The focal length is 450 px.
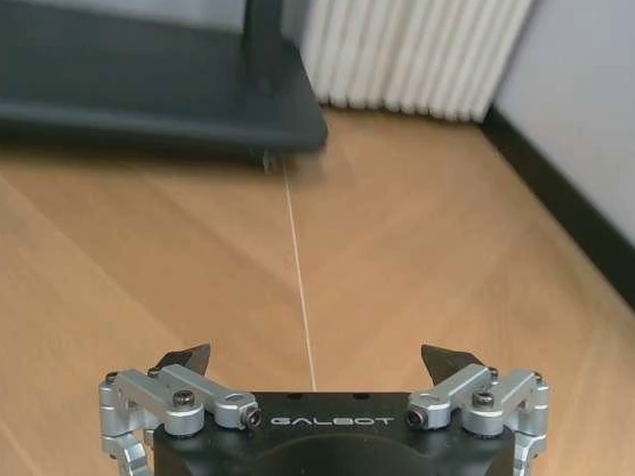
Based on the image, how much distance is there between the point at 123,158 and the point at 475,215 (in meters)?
0.518

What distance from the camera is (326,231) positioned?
57.9 cm

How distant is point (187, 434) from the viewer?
0.115 meters

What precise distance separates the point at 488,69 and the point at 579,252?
1.268ft

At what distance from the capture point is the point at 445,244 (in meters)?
0.611

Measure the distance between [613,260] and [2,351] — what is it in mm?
715

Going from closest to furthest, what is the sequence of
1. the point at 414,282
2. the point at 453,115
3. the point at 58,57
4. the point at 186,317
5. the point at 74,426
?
1. the point at 74,426
2. the point at 186,317
3. the point at 414,282
4. the point at 58,57
5. the point at 453,115

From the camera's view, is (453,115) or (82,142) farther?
(453,115)

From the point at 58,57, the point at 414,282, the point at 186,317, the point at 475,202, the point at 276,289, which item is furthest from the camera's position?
the point at 475,202

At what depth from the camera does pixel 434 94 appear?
2.828 feet

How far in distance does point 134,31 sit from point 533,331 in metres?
0.754

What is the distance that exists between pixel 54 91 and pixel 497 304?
1.956 feet

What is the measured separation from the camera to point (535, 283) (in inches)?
23.10

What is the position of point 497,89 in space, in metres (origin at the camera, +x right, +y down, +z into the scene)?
(0.351, -0.290, 0.896)

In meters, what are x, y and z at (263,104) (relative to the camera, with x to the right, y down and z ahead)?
(-0.076, -0.186, 0.623)

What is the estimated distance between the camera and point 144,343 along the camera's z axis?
396mm

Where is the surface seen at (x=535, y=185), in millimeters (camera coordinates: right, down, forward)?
(366, -88, 771)

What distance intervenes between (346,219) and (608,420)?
358mm

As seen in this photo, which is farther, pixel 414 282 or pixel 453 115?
pixel 453 115

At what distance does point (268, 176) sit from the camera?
64.8 centimetres

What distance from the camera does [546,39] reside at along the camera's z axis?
785mm

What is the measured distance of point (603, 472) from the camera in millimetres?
398

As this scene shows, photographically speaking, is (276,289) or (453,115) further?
(453,115)
